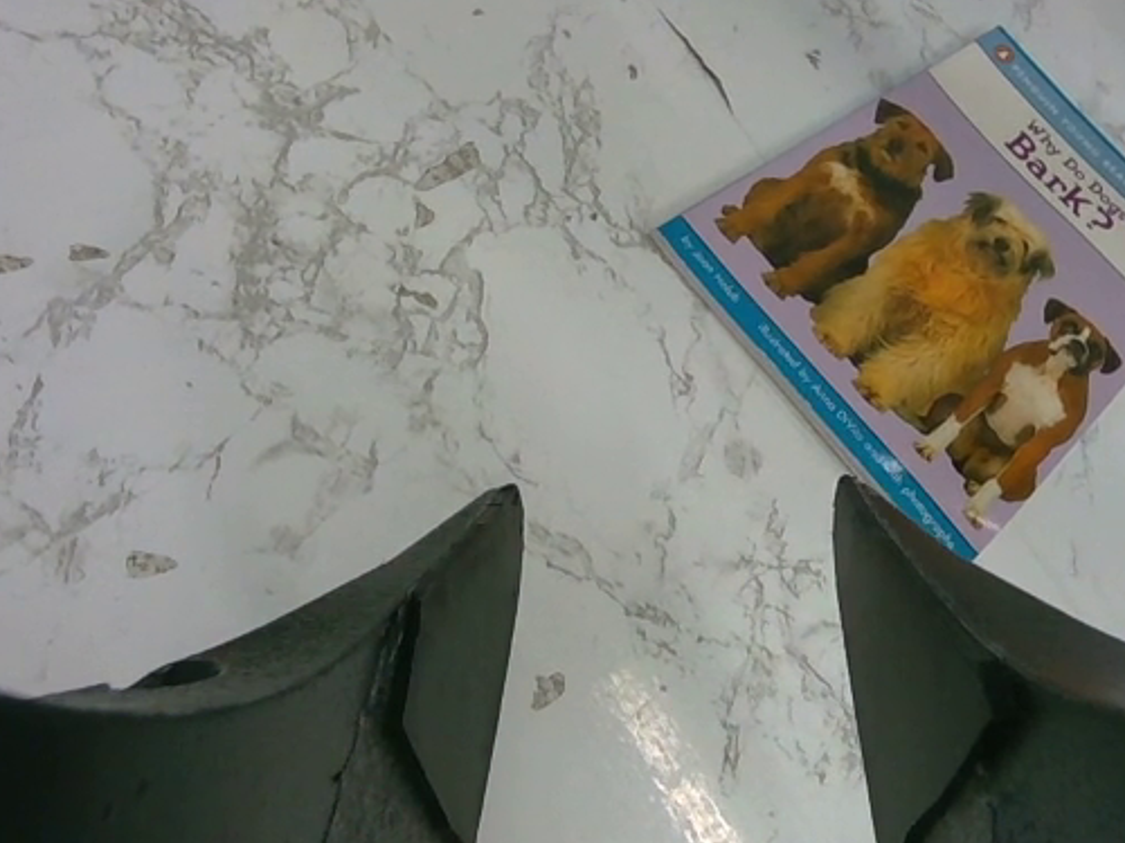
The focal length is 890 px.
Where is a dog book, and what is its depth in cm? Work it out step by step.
Position in the image: (955, 270)
Opposite edges: (818, 136), (1094, 419)
Span in the image = sqrt((1094 - 818)**2 + (419 - 136)**2) = 395 px
True span ~ 15.1 cm
Depth = focal length * true span / span in the image = 890 * 15.1 / 395 = 34.0 cm
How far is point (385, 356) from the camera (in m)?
0.257
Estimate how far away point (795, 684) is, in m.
0.259
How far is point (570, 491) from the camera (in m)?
0.260
